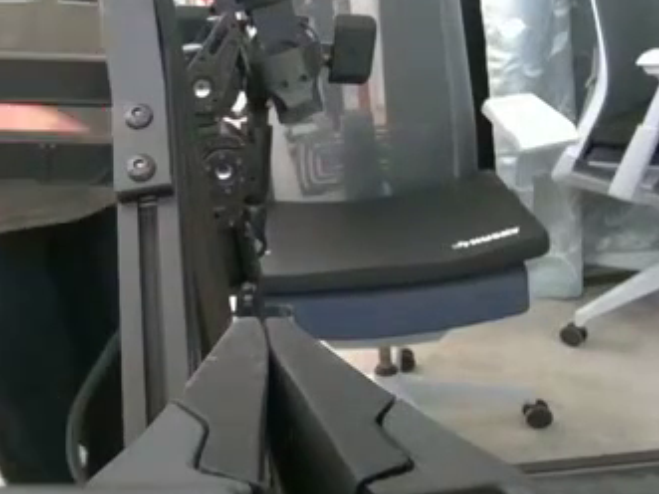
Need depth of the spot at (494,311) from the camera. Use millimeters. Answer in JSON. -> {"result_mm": 1115}
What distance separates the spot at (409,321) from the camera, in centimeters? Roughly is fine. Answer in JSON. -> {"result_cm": 111}
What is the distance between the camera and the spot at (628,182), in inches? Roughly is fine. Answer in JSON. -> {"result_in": 58}
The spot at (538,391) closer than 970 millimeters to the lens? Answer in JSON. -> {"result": false}
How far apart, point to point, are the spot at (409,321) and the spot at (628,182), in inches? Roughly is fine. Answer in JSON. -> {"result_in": 26}
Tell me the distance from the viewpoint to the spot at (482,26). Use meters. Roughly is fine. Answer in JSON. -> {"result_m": 1.64}
